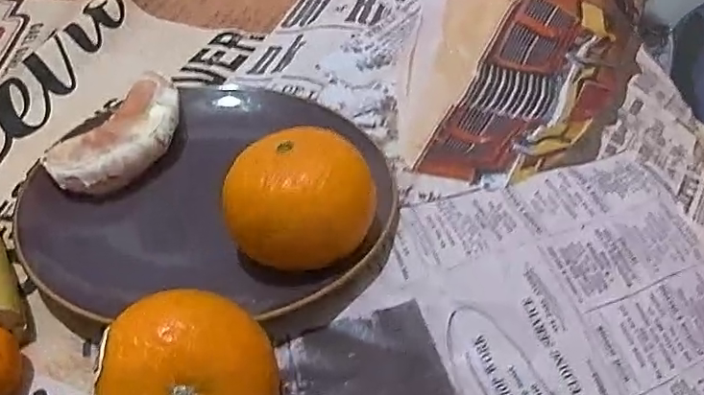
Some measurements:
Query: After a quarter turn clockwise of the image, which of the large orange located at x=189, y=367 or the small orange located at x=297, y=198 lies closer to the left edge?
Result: the large orange
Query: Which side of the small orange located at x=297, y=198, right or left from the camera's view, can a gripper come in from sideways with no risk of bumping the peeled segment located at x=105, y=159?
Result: right
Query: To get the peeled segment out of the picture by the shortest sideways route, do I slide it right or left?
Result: left
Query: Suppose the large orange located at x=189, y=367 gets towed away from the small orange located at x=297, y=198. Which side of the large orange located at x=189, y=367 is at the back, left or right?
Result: right
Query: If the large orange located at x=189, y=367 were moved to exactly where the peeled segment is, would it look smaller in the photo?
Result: yes
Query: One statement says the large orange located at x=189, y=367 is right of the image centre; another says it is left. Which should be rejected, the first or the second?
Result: the first
